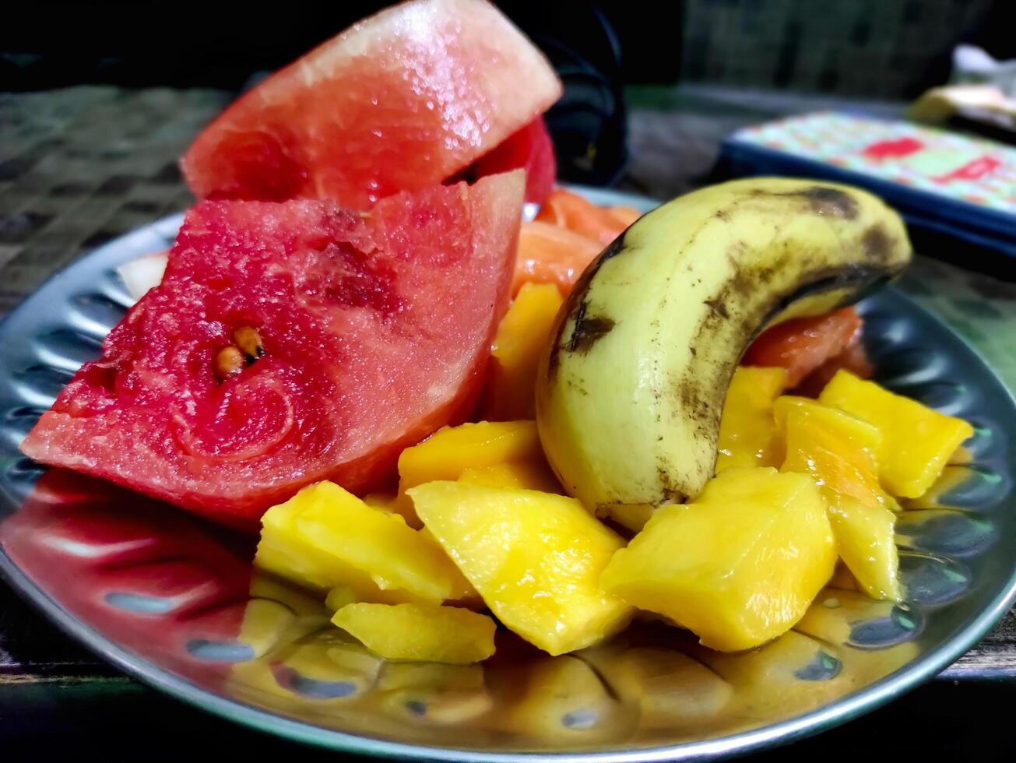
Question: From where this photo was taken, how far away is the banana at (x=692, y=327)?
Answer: 26.3 centimeters

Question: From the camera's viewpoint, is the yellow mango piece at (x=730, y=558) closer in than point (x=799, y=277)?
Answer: yep

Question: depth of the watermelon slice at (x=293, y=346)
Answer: 27.4 centimeters

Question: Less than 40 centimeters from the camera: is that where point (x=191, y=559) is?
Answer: yep

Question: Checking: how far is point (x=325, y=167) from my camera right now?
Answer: 32.8 centimeters

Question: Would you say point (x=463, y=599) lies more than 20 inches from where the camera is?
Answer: nope

